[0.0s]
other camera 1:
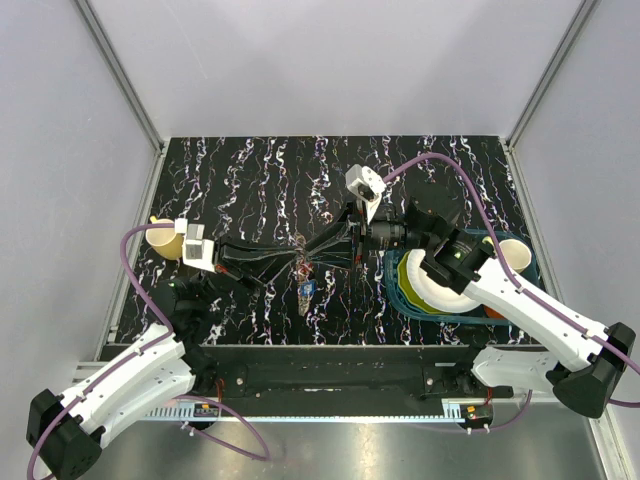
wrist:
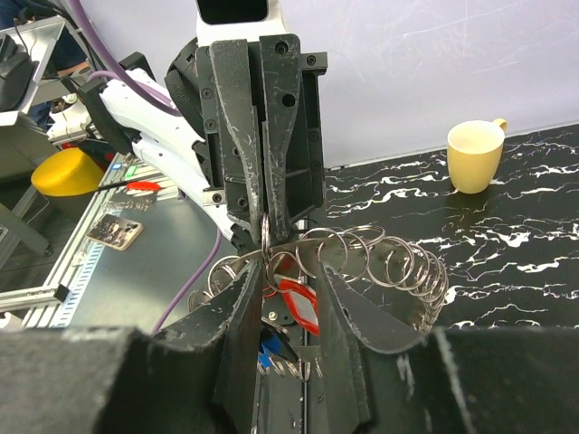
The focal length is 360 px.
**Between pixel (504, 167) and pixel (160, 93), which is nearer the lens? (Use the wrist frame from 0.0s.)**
pixel (160, 93)

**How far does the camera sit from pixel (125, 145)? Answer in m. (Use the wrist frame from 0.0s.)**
0.498

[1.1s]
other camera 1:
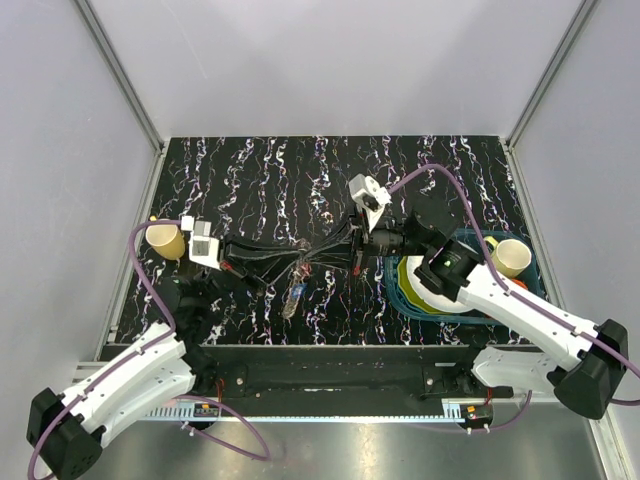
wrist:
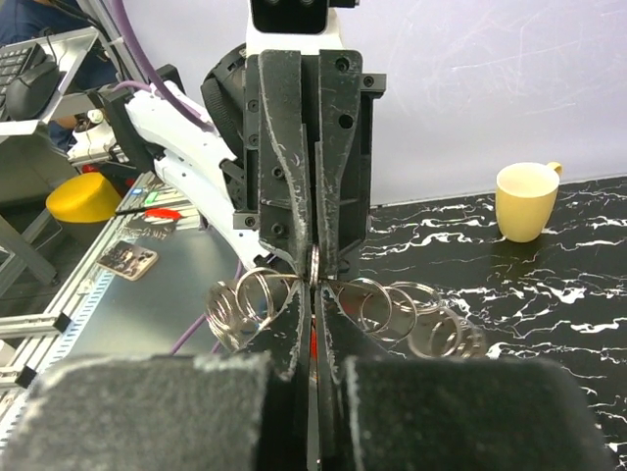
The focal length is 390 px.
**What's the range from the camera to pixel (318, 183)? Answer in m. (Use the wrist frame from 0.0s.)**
0.214

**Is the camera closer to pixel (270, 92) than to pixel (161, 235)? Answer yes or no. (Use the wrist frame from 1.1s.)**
Yes.

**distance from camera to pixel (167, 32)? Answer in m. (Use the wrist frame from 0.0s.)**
0.618

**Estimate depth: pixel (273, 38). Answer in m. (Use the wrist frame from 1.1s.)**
0.216

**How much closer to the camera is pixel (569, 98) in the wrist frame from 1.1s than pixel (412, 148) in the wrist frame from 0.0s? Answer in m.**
0.156

